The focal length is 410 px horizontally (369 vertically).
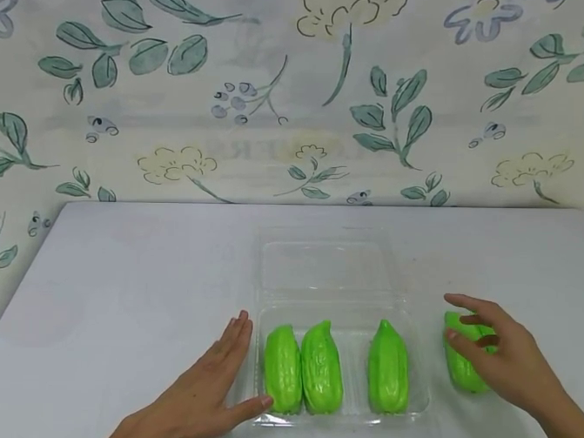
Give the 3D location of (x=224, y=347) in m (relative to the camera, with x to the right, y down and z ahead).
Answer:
(-0.081, 0.172, 0.500)

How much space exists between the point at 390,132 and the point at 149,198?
17.40 inches

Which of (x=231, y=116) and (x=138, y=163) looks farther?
(x=138, y=163)

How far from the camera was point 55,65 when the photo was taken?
1.805ft

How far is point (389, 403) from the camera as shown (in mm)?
479

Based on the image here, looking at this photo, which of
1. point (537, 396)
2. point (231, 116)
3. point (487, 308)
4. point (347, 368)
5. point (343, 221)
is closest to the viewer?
point (537, 396)

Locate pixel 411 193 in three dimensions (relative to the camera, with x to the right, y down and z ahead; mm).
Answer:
(221, -53, 769)

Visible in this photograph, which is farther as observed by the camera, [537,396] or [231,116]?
[231,116]

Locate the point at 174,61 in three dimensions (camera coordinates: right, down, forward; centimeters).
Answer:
(-15.6, -23.0, 54.3)

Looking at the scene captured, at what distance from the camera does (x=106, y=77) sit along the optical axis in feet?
1.845

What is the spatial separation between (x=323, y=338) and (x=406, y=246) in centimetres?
26.6

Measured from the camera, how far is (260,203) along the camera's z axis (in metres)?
0.775

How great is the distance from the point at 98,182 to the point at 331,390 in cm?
54.2

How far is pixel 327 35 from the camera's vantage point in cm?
52.4

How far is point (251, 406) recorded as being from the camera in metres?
0.436

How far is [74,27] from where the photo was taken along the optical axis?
509 mm

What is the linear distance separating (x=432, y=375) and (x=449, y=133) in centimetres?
40.3

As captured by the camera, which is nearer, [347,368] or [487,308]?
[487,308]

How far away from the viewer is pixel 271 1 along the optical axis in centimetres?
49.3

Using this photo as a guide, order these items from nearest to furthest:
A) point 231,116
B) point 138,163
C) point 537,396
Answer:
1. point 537,396
2. point 231,116
3. point 138,163

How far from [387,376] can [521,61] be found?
494mm

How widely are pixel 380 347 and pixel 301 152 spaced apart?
348 millimetres

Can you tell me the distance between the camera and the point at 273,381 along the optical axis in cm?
48.8
